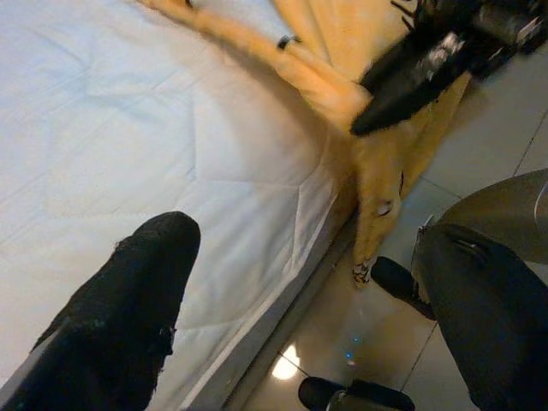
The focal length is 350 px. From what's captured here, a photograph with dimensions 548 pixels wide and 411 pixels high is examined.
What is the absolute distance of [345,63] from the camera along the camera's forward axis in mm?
312

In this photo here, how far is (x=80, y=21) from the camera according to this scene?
34.1 cm

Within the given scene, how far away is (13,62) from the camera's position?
330 millimetres

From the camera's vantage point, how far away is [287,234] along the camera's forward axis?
32.0 cm

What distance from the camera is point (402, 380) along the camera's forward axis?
0.732 metres

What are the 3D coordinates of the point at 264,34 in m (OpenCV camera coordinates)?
(-0.010, -0.131, 0.259)

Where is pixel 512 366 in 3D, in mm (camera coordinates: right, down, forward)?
(44, 29, 65)

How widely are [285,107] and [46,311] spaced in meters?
0.246

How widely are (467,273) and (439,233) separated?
15mm

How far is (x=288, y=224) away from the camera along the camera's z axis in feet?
1.045

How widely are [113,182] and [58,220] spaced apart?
0.163 feet

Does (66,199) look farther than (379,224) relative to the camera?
No

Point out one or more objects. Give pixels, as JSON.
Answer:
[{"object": "tiled floor", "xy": [480, 145]}]

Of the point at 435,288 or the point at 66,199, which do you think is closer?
the point at 435,288

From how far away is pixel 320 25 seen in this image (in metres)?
0.310

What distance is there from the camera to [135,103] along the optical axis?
0.303 m

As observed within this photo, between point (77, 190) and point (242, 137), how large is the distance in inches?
5.50
